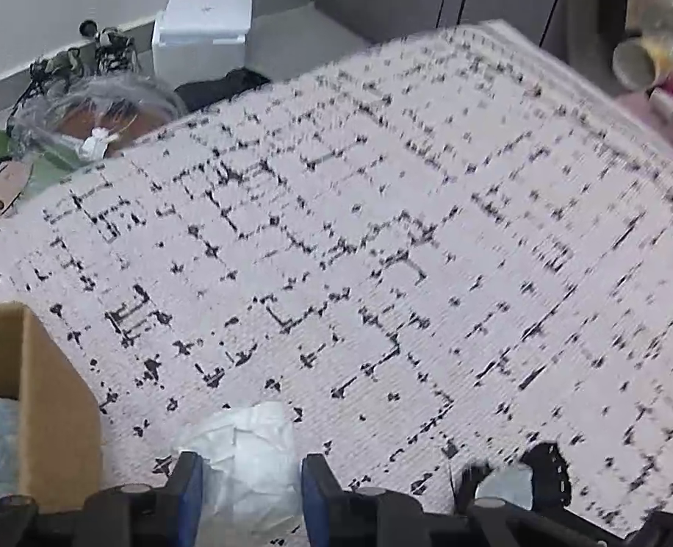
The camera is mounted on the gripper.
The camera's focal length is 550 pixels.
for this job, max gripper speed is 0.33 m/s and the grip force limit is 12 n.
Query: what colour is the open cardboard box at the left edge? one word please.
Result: brown
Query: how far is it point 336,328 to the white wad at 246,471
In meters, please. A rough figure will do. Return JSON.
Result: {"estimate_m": 0.14}
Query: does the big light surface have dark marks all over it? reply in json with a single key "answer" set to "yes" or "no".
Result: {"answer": "yes"}
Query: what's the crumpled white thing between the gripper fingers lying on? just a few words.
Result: on the patterned rug
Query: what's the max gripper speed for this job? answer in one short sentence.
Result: the max gripper speed is 0.33 m/s.
